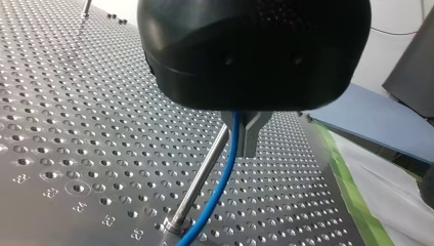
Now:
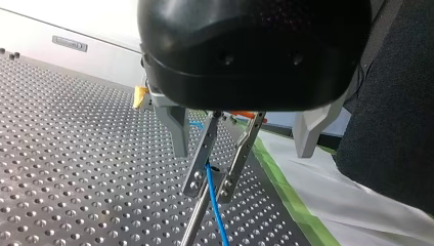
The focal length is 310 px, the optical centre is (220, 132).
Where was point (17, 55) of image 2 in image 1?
[125, 22]
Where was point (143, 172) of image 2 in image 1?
[204, 125]
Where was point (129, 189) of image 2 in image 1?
[186, 130]
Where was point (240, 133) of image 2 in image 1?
[313, 132]
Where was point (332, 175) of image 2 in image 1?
[411, 199]
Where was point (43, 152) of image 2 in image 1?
[123, 84]
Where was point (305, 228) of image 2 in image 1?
[360, 222]
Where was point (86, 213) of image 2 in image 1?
[142, 133]
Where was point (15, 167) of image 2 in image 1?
[97, 86]
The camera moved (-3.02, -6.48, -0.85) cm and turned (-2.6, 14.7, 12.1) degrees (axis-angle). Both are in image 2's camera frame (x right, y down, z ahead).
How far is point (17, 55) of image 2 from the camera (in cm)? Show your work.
In image 1: (125, 22)
Lens distortion: small
With the camera's turn undone = (125, 22) rotated by (2.6, -14.7, -12.1) degrees = (-1, 25)
Parallax in y = 25 - 55 = -30 px
Pixels from centre = 25 - 132 = -107 px
Depth = (focal length * move down - pixels from centre * move ahead) / parallax = (310 * (-6.48) - (-107) * (-0.85)) / (-30) = (-2008.8 - 90.95) / (-30) = -2099.75 / (-30) = 70.0 cm
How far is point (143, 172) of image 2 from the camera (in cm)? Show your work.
In image 1: (204, 125)
Lens distortion: small
With the camera's turn undone = (204, 125) rotated by (2.6, -14.7, -12.1) degrees = (119, 123)
Parallax in y = 123 - 172 = -49 px
Pixels from centre = 123 - 132 = -9 px
Depth = (focal length * move down - pixels from centre * move ahead) / parallax = (310 * (-6.48) - (-9) * (-0.85)) / (-49) = (-2008.8 - 7.65) / (-49) = -2016.45 / (-49) = 41.2 cm
